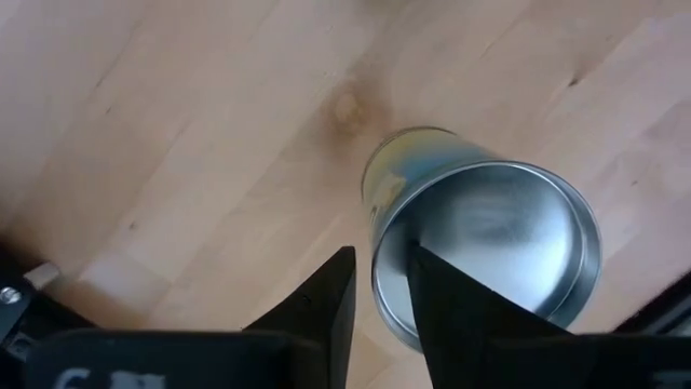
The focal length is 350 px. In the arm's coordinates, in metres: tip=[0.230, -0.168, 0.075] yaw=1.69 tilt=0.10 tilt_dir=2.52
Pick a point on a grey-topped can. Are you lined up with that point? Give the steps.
Grey-topped can: pixel (490, 211)
Going straight down, the gripper lands at: (379, 255)
Offset right in the picture ≈ 0.035 m
Offset up in the picture ≈ 0.014 m
Picture right, in the arm's axes = (cos(yaw), sin(yaw)) = (cos(1.69), sin(1.69)) = (-0.119, 0.993)
Picture up, in the arm's axes = (-sin(yaw), cos(yaw)) = (-0.993, -0.119)
Move = offset right × picture right + offset up × picture up = 0.035 × (-0.119, 0.993) + 0.014 × (-0.993, -0.119) = (-0.018, 0.033) m
Goal = tip + move = (0.230, -0.168) + (-0.018, 0.033) = (0.212, -0.135) m
Distance to move = √((-0.018)² + 0.033²) = 0.038 m
Lined up (within 0.02 m)? 0.038 ≥ 0.02, so no
